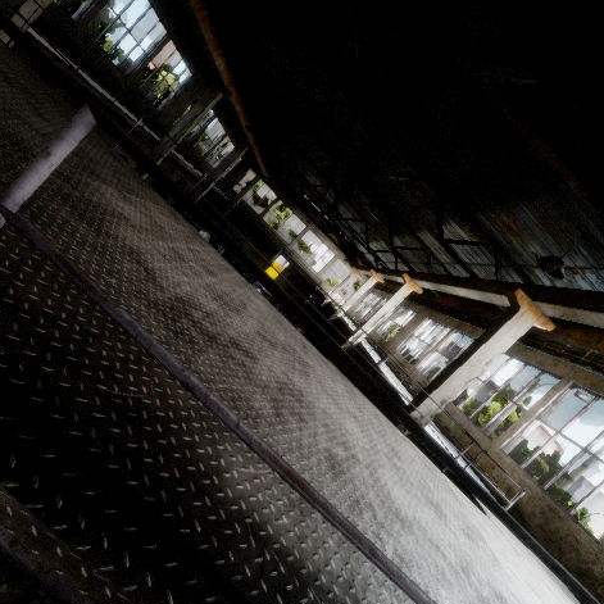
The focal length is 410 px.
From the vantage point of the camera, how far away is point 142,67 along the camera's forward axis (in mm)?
17901

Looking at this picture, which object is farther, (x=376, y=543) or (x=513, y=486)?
(x=513, y=486)

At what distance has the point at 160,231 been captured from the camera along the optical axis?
3.85 meters

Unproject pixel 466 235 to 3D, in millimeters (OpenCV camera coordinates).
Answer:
(5854, -2383, 14608)

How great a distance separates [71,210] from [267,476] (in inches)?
72.8

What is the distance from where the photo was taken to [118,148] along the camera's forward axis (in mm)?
21324

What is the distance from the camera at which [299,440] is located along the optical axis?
7.75ft

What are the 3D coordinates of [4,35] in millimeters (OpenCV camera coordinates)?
(-6224, -5576, 8669)

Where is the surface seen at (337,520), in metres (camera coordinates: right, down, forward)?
(0.08, 0.46, 0.86)

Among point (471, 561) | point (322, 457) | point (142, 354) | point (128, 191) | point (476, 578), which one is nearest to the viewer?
point (142, 354)

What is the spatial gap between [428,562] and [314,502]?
2.13m

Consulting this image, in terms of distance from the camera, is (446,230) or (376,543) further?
(446,230)

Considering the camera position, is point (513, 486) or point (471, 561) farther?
point (513, 486)

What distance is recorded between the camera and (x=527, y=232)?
10892 millimetres

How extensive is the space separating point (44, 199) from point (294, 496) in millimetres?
1972

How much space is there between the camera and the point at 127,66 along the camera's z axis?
34778mm

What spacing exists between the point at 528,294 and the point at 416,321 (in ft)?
48.4

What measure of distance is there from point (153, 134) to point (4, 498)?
21086 mm

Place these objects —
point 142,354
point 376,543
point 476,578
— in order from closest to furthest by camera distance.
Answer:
point 142,354
point 376,543
point 476,578

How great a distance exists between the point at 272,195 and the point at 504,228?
38.7 metres

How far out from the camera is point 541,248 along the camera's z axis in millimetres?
10910

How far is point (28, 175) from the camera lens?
2.58 ft

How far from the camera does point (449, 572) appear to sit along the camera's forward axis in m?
2.62
